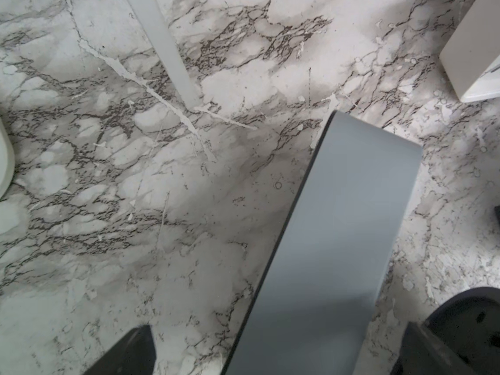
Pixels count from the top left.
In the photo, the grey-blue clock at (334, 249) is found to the right of the gripper.
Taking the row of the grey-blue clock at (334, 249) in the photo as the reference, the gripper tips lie below it.
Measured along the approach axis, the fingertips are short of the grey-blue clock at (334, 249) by 2.5 cm.
